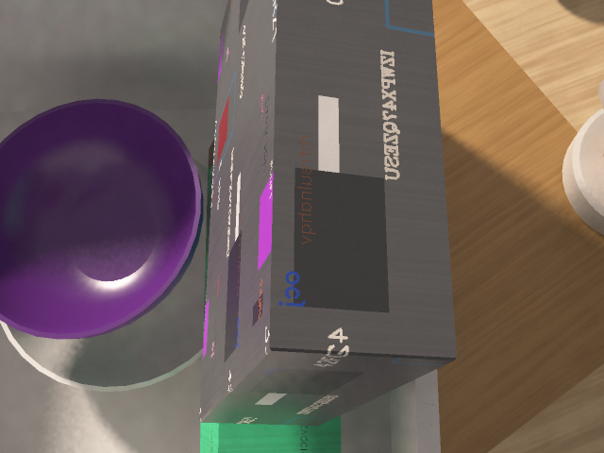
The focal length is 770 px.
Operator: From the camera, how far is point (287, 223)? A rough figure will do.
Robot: Its depth is about 24 cm.
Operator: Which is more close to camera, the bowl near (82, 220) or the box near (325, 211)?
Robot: The box is nearer.
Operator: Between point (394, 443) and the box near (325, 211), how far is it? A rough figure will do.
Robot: Approximately 27 cm.
